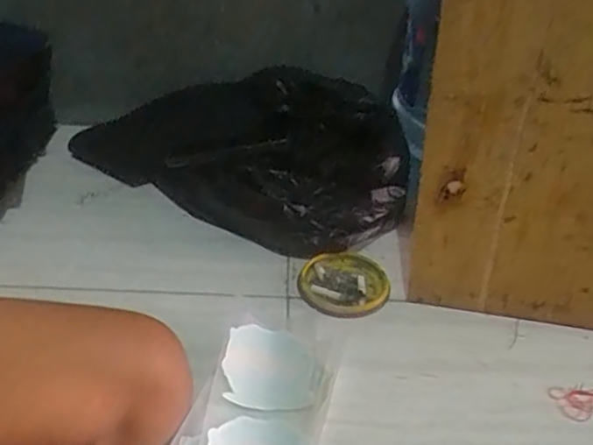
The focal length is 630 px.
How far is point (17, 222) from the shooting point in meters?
0.81

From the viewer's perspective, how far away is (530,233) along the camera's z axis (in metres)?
0.66

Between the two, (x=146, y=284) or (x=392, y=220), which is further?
(x=392, y=220)

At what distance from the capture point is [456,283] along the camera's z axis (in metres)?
0.68

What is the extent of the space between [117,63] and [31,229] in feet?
1.16

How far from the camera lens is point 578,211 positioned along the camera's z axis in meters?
0.65

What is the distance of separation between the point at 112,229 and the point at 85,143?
0.723 feet

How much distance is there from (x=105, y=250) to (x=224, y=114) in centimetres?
27.0

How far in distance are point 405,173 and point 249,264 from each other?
216 millimetres

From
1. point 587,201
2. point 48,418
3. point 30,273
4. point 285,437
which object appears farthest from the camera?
point 30,273

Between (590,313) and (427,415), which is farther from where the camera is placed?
(590,313)

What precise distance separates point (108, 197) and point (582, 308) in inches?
23.77

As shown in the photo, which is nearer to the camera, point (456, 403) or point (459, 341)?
point (456, 403)

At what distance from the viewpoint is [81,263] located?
73.6 centimetres

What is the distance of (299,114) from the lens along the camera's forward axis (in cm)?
87.3

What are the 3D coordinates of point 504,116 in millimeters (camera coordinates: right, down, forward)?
(209, -106, 631)

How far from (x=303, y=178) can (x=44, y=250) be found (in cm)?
32.7

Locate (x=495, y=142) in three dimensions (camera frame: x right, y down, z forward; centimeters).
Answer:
(20.6, -8.3, 65.2)

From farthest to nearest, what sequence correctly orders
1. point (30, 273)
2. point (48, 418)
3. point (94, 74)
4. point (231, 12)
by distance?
1. point (94, 74)
2. point (231, 12)
3. point (30, 273)
4. point (48, 418)

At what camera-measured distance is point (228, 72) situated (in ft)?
3.00

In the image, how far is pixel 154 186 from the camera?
876mm

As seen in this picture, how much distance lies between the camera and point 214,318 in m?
0.65

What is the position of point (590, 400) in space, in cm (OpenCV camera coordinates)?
(27.8, 16.8, 59.3)
